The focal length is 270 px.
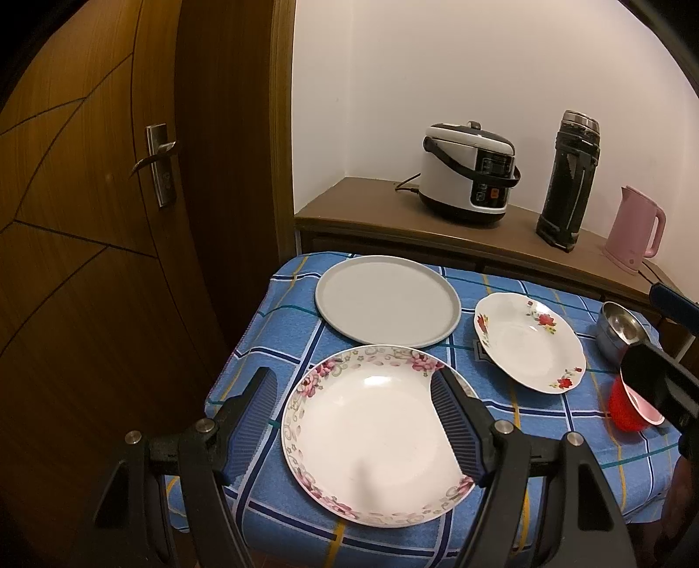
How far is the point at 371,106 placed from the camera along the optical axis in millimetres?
655

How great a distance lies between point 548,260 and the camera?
1.393 ft

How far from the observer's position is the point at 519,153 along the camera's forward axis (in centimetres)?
62.3

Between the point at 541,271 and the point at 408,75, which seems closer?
the point at 541,271

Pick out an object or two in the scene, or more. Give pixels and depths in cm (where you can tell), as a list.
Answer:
- red-rose scalloped plate (531, 341): 31.2 cm
- pink-flowered deep plate (371, 441): 20.9 cm
- steel bowl (621, 332)
- wooden door (88, 219)
- grey flat plate (387, 299): 37.3 cm

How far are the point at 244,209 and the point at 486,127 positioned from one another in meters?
0.72

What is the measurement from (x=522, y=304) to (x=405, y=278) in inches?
7.51

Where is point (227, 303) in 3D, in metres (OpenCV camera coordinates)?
(-0.289, 0.005, 0.579)

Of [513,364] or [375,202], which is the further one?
[375,202]

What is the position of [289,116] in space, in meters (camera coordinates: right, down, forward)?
(-0.102, -0.306, 0.360)

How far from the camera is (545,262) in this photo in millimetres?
427

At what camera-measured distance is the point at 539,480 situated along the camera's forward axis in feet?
0.54

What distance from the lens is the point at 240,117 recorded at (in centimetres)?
32.3

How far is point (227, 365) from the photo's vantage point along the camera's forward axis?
0.31m

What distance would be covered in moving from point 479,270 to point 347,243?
26.4 cm

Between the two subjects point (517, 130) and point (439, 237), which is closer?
point (439, 237)

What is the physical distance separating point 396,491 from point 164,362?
504 millimetres

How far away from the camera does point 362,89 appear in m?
0.63
